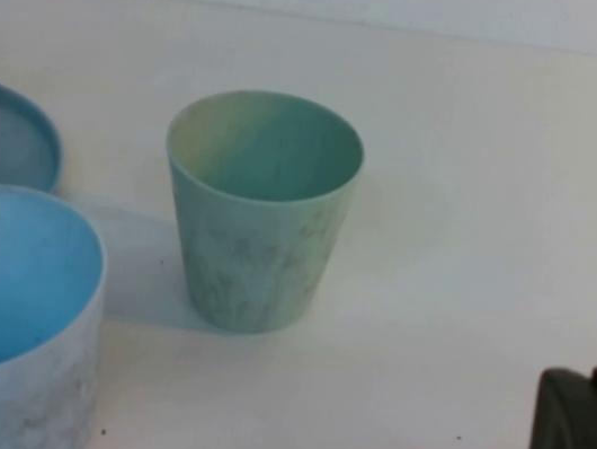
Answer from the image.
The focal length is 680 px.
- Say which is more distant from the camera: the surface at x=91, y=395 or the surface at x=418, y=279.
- The farther one is the surface at x=418, y=279.
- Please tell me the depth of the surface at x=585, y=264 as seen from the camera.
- Approximately 39.1 centimeters.
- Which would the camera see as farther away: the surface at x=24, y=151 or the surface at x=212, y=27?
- The surface at x=212, y=27 is the farther one.
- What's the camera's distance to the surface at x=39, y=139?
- 39.8 centimeters or so.
